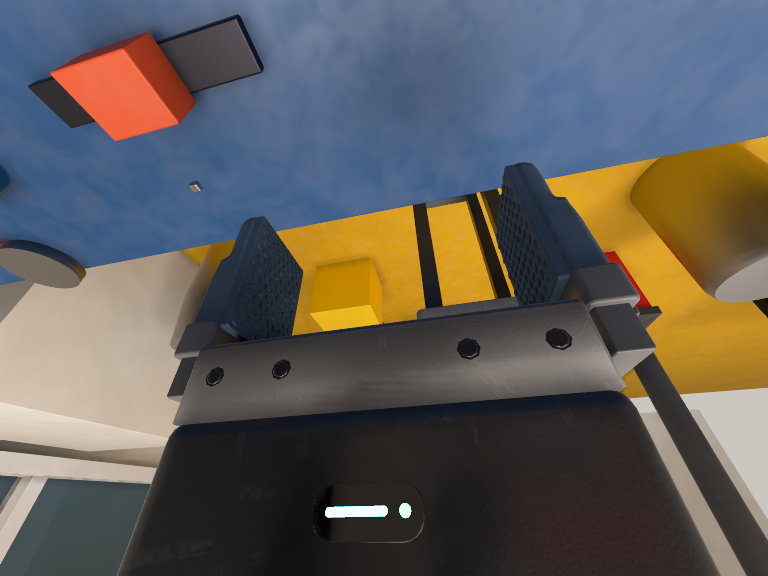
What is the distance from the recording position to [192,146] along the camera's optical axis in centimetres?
33.5

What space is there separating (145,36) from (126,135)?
83 millimetres

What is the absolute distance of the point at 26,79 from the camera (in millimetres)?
280

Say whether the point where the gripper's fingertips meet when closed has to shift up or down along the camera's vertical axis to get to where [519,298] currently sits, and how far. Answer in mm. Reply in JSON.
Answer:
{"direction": "down", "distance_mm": 30}

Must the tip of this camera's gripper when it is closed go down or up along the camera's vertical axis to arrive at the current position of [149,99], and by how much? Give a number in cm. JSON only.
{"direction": "up", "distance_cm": 13.1}

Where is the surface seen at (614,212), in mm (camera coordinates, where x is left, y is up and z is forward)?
(-1118, 366, 1421)

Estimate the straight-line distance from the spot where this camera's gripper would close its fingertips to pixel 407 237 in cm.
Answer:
142.1

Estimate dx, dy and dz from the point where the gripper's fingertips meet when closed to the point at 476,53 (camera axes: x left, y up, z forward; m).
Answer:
(-0.085, 0.191, 0.143)

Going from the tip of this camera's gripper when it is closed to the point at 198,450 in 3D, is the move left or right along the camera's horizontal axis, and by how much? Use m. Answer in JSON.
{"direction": "left", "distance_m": 0.040}

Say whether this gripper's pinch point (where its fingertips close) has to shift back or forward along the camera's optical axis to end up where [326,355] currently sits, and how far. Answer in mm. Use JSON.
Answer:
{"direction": "back", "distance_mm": 60}

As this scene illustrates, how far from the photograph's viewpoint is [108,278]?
1.195 m

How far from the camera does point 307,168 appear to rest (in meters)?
0.360

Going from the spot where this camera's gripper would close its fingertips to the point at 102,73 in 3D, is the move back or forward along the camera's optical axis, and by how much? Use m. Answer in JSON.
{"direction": "forward", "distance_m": 0.101}

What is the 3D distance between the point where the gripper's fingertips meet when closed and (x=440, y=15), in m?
0.243

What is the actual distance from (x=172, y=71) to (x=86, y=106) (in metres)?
0.076

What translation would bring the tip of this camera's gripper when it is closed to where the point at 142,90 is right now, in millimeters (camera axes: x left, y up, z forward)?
(199, 135, 111)

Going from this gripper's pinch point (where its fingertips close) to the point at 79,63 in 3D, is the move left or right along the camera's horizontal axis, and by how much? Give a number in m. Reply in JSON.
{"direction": "left", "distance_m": 0.235}

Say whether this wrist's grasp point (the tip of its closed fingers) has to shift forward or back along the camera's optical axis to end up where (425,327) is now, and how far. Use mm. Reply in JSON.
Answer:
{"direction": "back", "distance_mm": 61}

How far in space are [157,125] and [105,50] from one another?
55mm

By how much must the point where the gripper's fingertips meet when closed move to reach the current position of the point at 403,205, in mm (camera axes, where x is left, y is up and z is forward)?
(-26, 88, 279)
